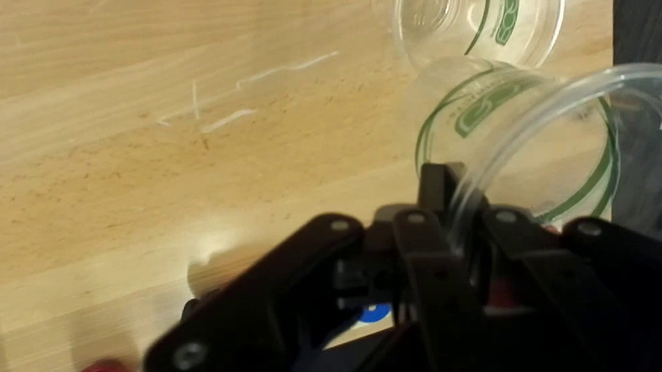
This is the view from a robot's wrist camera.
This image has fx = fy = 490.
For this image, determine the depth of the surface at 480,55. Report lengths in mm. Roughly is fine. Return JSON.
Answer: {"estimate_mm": 375}
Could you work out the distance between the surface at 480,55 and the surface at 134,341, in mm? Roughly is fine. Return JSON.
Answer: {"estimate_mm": 375}
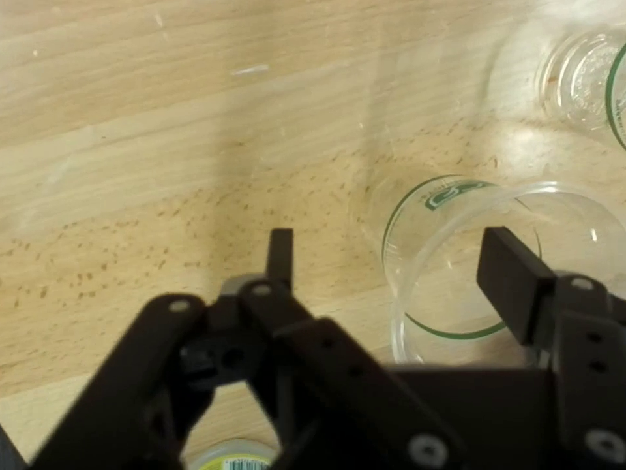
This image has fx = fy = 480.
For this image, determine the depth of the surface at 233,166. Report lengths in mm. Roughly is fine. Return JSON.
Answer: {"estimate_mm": 251}
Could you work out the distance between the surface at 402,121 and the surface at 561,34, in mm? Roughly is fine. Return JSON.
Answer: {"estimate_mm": 94}
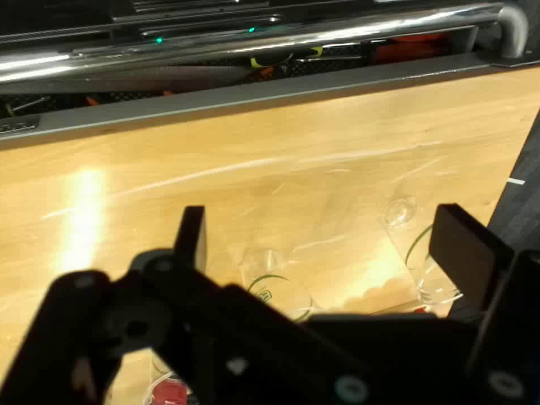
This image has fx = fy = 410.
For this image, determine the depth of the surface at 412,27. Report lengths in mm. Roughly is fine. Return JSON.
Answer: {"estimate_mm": 403}
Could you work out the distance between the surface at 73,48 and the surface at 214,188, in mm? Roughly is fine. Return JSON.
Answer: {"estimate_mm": 169}
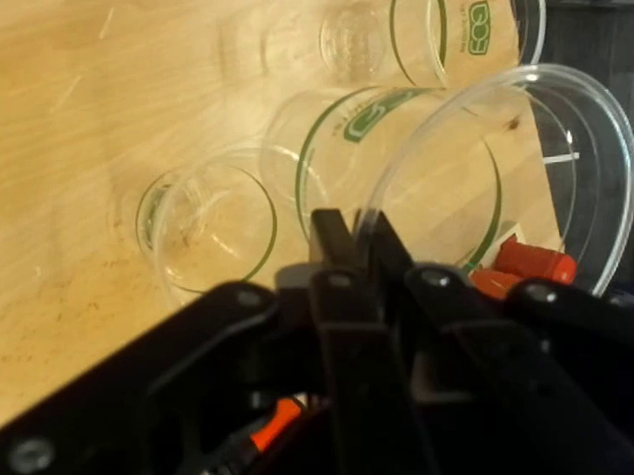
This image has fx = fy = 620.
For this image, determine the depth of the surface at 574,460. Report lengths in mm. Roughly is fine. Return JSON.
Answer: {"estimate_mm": 77}
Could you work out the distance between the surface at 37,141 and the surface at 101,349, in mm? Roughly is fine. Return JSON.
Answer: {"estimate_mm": 127}
